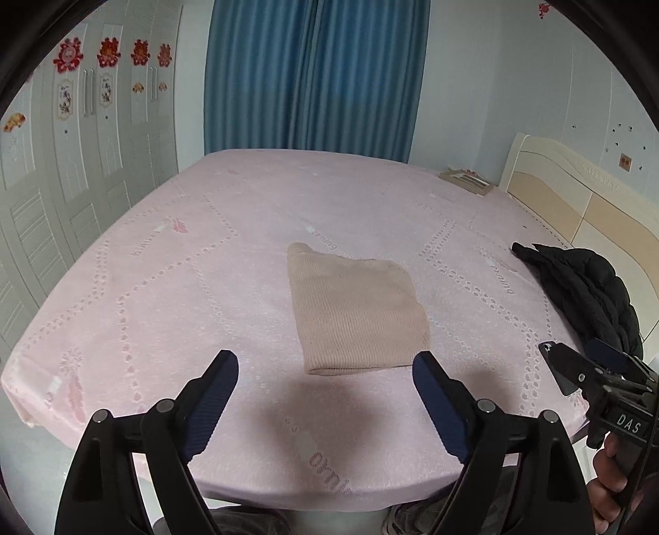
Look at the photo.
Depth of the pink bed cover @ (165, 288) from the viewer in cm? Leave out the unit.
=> 45.0
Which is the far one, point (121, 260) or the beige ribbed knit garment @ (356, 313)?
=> point (121, 260)
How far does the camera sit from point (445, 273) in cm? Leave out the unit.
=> 58.9
